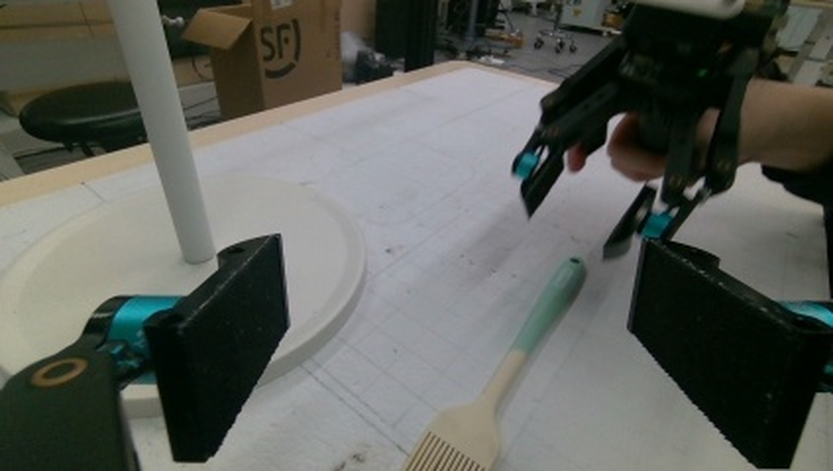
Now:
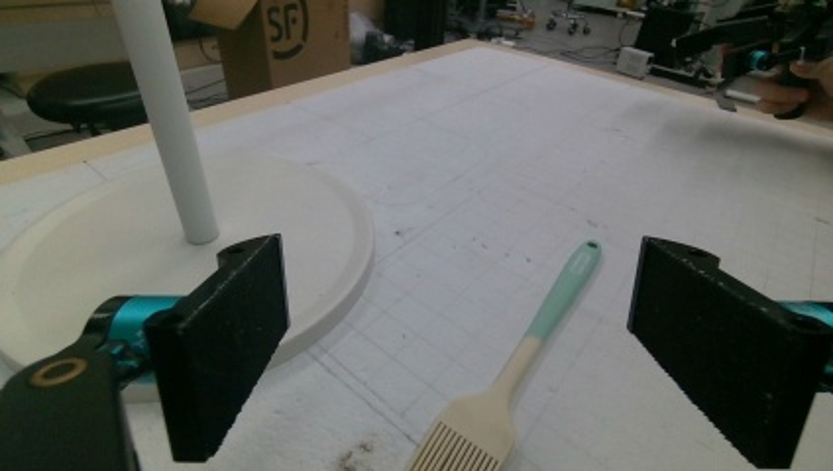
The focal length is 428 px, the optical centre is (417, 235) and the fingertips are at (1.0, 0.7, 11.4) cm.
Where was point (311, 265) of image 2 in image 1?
[305, 283]
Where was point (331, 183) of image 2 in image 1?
[324, 203]
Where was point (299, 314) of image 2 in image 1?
[295, 328]
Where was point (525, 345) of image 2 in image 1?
[511, 358]
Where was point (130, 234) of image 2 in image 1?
[129, 254]
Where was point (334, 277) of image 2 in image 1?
[328, 294]
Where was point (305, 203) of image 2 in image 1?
[299, 222]
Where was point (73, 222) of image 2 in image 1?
[72, 243]
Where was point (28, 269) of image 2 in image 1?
[29, 290]
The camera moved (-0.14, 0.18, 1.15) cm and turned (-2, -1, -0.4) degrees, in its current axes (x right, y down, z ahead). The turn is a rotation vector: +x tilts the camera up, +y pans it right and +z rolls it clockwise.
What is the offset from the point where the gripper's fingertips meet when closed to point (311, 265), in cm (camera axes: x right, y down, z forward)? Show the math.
Match in image 1: (305, 283)
Lens distortion: small
With the camera's turn undone = (305, 283) rotated by (2, 1, 0.4) degrees = (313, 267)
Shift in x = 313 - 311 = 2 px, too small to triangulate
Depth by eye: about 24.6 cm
Right of the camera = (x - centre x) * depth / focal length = (311 - 417) * 24.6 / 428 = -6.1 cm
Down from the camera = (y - centre y) * depth / focal length = (265 - 235) * 24.6 / 428 = 1.7 cm
Offset = (right, down, depth) - fingertips = (-6.1, 1.7, 24.6) - (1.0, 0.7, 11.4) = (-7.1, 1.0, 13.2) cm
Between the fingers? no
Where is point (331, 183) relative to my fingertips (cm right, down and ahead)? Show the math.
Match in image 1: (324, 203)
Lens distortion: small
With the camera's turn undone = (324, 203) rotated by (2, 1, 0.4) degrees = (332, 187)
Shift in y = 187 - 183 = 4 px, too small to triangulate
Depth by eye: about 32.0 cm
Right of the camera = (x - centre x) * depth / focal length = (331 - 417) * 32.0 / 428 = -6.4 cm
Down from the camera = (y - centre y) * depth / focal length = (183 - 235) * 32.0 / 428 = -3.9 cm
Offset = (right, down, depth) - fingertips = (-6.4, -3.9, 32.0) - (1.0, 0.7, 11.4) = (-7.4, -4.6, 20.6) cm
Between the fingers? no
